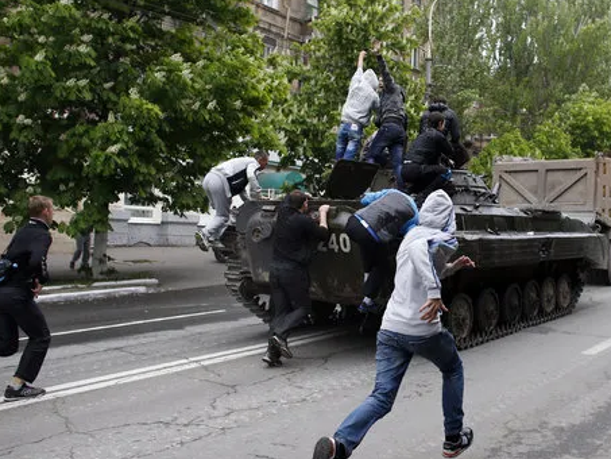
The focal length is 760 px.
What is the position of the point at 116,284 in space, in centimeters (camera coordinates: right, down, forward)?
(-373, 108, 1516)

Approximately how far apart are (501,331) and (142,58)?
9.87 m

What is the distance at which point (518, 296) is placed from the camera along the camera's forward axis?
1027cm

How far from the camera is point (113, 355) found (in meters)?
8.29

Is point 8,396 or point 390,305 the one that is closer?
point 390,305

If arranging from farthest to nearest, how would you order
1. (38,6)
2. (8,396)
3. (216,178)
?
1. (38,6)
2. (216,178)
3. (8,396)

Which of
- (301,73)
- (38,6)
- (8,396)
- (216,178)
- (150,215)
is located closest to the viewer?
(8,396)

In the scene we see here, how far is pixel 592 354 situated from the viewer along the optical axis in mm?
8494

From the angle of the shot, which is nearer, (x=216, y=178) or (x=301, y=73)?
(x=216, y=178)

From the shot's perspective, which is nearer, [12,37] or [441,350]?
[441,350]

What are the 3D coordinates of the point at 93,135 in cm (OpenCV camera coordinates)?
(-377, -167, 1369)

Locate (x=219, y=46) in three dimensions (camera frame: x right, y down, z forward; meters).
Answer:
(-1.83, -3.89, 16.27)

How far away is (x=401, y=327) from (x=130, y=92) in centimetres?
1080

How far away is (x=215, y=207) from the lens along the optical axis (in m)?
10.00

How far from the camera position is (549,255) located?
34.4 feet

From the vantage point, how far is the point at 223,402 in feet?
20.6

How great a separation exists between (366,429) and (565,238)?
7.78 m

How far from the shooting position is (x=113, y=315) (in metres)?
11.8

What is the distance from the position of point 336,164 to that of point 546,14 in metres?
29.9

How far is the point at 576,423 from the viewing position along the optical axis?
5.75 m

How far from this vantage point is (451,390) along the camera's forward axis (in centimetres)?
473

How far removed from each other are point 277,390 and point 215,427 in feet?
3.88

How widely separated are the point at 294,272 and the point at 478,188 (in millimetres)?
3679
